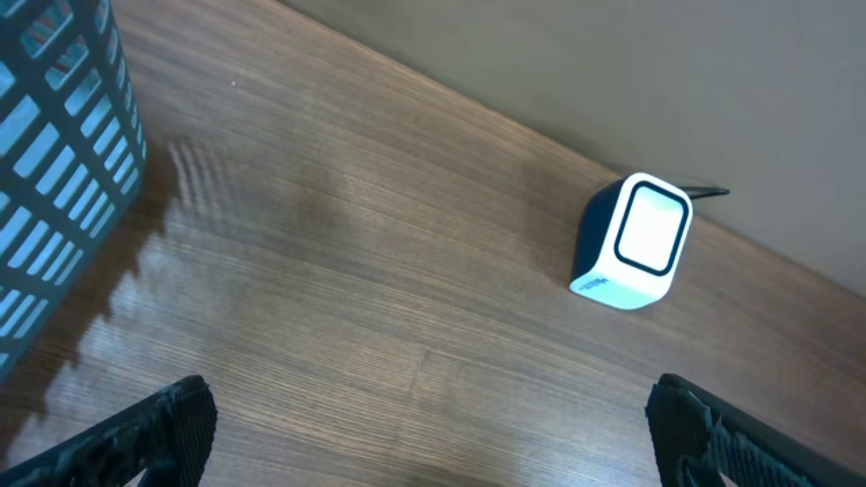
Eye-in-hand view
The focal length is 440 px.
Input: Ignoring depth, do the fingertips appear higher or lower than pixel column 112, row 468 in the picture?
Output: Higher
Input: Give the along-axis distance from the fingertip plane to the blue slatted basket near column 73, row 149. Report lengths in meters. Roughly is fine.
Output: ~0.16 meters
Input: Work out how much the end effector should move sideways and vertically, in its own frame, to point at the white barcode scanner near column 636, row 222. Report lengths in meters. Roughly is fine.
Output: Right: 0.20 meters, down: 0.10 meters
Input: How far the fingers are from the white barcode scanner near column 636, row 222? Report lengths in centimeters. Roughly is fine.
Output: ~39 centimeters
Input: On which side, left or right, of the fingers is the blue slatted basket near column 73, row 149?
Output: Left
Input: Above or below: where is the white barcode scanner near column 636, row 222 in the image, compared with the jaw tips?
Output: Above
